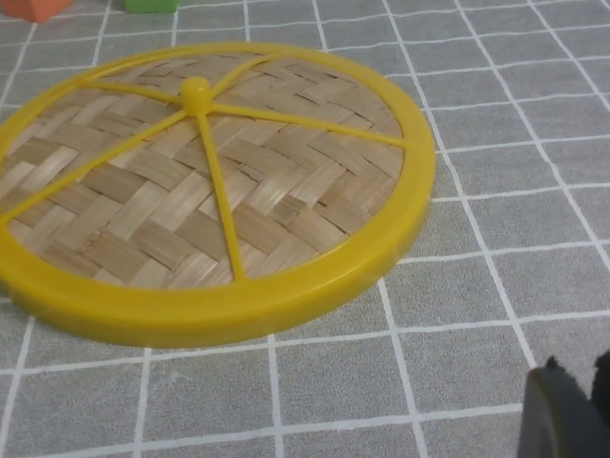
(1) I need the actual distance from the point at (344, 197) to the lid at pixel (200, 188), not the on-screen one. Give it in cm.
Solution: 6.4 cm
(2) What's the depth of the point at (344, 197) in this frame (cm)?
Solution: 31.6 cm
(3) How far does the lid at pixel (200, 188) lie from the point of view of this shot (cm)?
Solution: 31.8 cm
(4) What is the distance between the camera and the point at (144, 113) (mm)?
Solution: 358 mm
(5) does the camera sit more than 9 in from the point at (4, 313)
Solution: Yes
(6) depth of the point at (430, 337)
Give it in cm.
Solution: 28.3 cm
